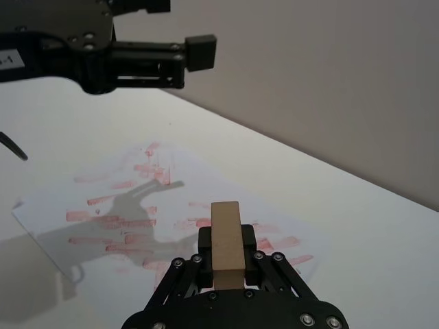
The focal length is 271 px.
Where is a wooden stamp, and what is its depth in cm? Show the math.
Position in the image: (226, 240)
Edges: (211, 246), (243, 244)
Size in pixels = sqrt((243 - 211)**2 + (246 - 244)**2) = 32 px
Physical size ~ 1.8 cm
Distance from the camera = focal length * physical size / size in pixels = 271 * 1.8 / 32 = 15.2 cm
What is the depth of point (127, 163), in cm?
36.5
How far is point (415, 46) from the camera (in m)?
0.313
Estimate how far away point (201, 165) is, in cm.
37.7
